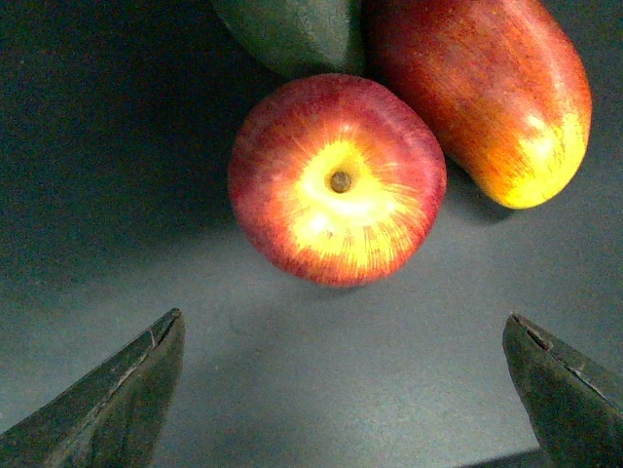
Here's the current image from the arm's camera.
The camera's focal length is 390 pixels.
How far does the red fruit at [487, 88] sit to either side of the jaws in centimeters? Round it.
Right: 6 cm
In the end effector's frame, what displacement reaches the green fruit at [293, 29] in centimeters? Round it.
Left: 2 cm / up: 6 cm / forward: 10 cm
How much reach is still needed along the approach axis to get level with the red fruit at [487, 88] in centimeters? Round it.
Around 8 cm
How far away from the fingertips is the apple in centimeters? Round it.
Around 5 cm
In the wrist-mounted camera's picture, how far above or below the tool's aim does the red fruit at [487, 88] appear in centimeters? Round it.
Up: 5 cm
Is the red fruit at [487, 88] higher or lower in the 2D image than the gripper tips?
Higher
